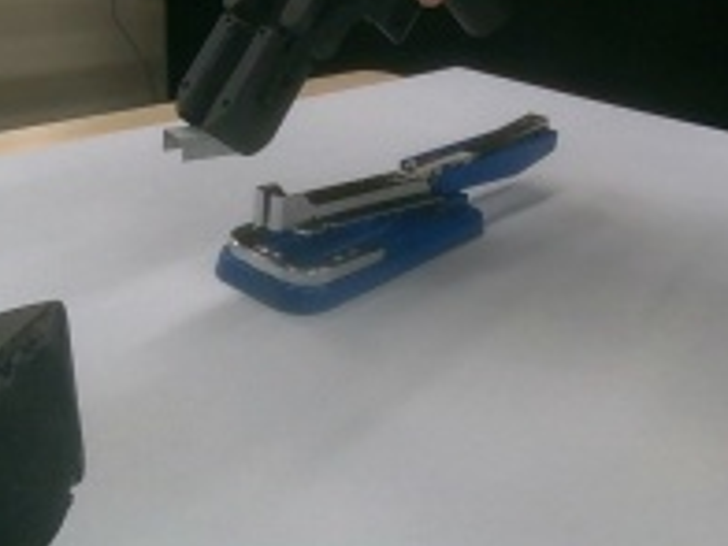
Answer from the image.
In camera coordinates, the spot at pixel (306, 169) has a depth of 18 inches.
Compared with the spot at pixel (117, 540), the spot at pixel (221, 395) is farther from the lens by 2 inches.
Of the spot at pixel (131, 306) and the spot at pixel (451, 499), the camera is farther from the spot at pixel (131, 306).
